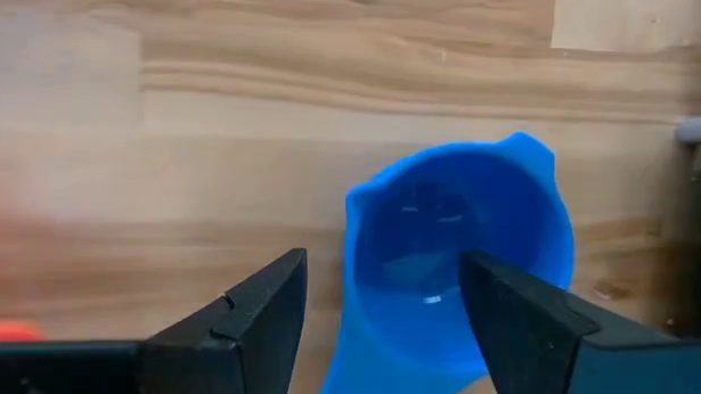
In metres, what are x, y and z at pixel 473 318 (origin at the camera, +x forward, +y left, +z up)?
(0.095, -0.032, -0.032)

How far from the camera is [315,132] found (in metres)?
0.152

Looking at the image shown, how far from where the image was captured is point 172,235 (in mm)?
150

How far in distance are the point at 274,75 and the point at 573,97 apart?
0.131 meters

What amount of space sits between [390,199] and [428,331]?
0.052m

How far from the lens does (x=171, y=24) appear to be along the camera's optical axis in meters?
0.142

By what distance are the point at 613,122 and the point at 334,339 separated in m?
0.160

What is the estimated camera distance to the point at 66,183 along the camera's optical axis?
144mm

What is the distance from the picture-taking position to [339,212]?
0.514 feet

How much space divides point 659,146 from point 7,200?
280mm

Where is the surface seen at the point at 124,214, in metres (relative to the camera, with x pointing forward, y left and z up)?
(0.147, 0.090, -0.007)

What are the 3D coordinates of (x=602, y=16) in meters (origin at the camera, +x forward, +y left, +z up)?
(0.161, -0.111, 0.080)

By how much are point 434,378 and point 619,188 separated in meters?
0.129

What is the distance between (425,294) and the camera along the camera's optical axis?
156 millimetres

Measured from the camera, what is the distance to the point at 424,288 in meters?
0.156

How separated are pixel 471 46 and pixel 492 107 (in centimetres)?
2.8

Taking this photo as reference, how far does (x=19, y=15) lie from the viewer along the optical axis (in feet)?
0.446

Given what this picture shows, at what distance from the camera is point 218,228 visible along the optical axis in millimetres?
152

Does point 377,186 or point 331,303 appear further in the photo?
point 331,303

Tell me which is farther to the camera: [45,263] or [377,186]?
[45,263]

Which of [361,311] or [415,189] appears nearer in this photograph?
[361,311]
